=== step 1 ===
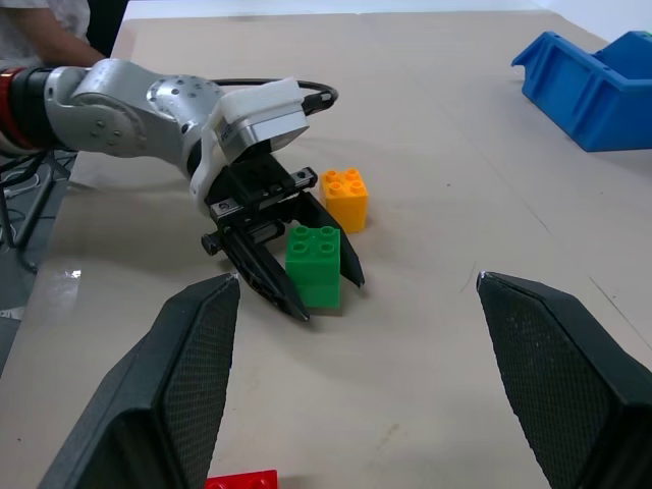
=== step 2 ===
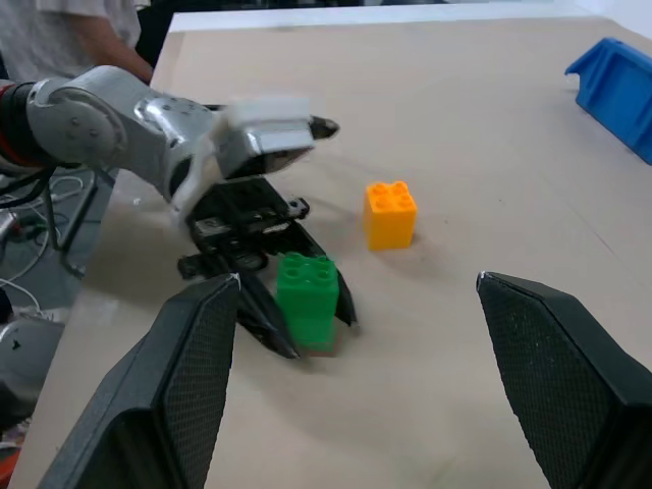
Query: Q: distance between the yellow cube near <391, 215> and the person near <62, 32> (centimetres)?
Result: 99.9 centimetres
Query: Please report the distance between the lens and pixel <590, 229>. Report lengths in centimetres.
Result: 29.5 centimetres
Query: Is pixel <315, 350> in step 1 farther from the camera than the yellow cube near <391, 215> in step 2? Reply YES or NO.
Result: NO
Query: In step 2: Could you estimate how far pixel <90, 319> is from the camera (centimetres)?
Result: 25.3 centimetres
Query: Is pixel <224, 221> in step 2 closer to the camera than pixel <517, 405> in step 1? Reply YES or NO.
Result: NO
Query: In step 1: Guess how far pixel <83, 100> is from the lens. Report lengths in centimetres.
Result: 22.8 centimetres
